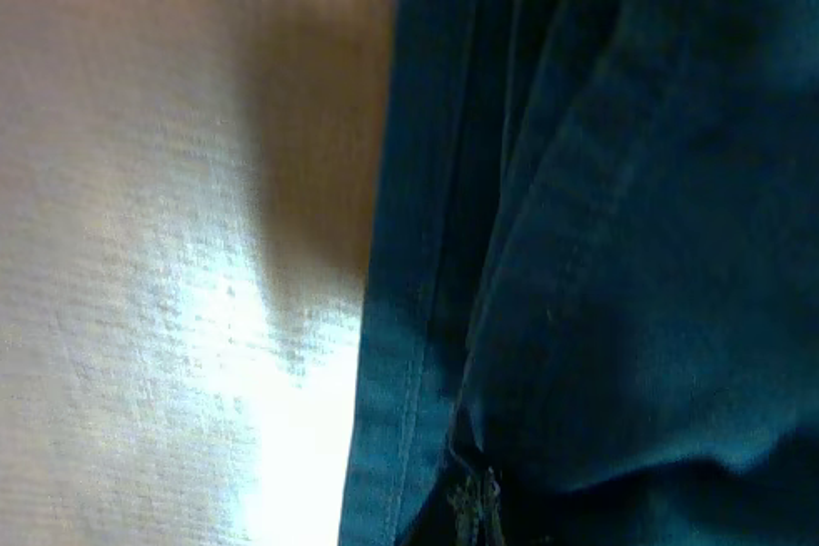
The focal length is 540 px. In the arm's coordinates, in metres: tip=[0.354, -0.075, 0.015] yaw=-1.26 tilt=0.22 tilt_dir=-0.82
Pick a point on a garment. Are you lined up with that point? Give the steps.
Garment: at (688, 283)
Going straight down, the gripper lands at: (460, 441)
Error right in the image ≈ 0.051 m
Error up in the image ≈ 0.028 m
Image right, in the arm's axes = (cos(yaw), sin(yaw)) = (cos(-1.26), sin(-1.26)) = (0.306, -0.952)
Image up, in the arm's axes = (-sin(yaw), cos(yaw)) = (0.952, 0.306)
Move = error right * image right + error up * image up = 0.051 * (0.306, -0.952) + 0.028 * (0.952, 0.306) = (0.042, -0.040) m
Target = tip + move = (0.354, -0.075) + (0.042, -0.040) = (0.396, -0.115) m
Length of the move = sqrt(0.042^2 + (-0.040)^2) = 0.058 m
Lined up (within 0.02 m)? 0.058 >= 0.02, so no
